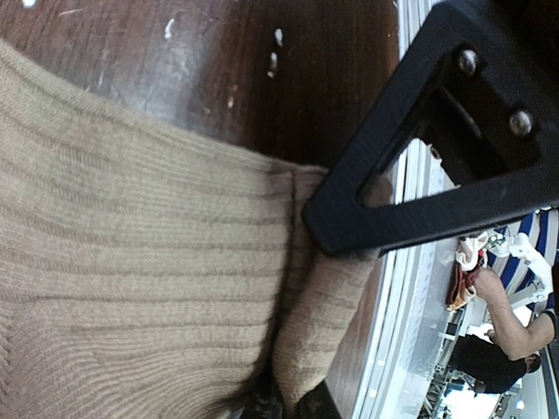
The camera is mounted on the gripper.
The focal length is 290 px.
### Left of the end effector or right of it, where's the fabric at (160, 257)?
left

